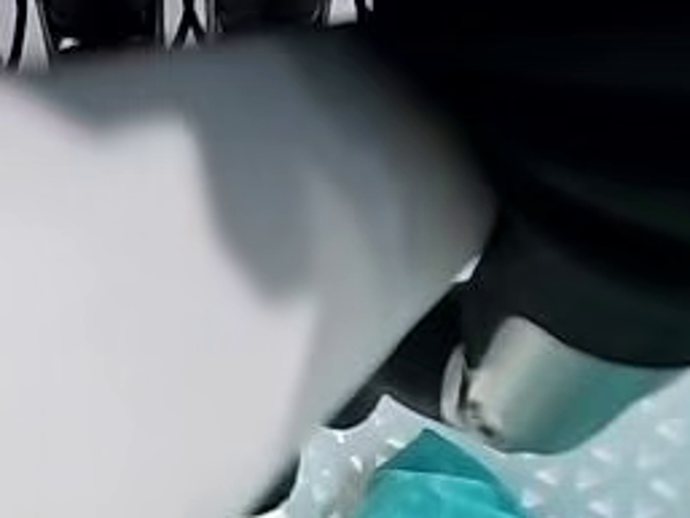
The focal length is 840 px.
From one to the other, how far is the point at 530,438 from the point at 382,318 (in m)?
0.045

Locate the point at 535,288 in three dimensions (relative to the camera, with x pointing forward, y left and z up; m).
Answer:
(0.095, -0.020, -0.003)

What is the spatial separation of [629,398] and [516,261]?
2.7 centimetres

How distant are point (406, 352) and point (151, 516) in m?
0.065

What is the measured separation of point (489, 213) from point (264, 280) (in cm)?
3.4

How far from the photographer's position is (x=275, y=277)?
0.070m

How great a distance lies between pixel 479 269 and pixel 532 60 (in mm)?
36

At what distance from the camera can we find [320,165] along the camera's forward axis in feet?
0.247

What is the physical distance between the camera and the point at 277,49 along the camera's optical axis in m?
0.078

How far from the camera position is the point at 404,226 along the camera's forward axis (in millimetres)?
82

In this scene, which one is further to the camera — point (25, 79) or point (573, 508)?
point (573, 508)

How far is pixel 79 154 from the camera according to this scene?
0.201 feet

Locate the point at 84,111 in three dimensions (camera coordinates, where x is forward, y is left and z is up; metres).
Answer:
(0.062, 0.019, 0.011)

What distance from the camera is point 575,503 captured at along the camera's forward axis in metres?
0.261

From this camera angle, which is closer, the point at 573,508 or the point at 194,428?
the point at 194,428

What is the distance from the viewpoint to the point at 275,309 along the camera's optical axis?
70 millimetres

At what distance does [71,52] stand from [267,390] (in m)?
0.068

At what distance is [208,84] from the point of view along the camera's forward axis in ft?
0.230

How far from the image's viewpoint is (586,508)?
0.853ft

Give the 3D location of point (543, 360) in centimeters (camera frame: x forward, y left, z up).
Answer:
(10.4, -2.3, -1.2)
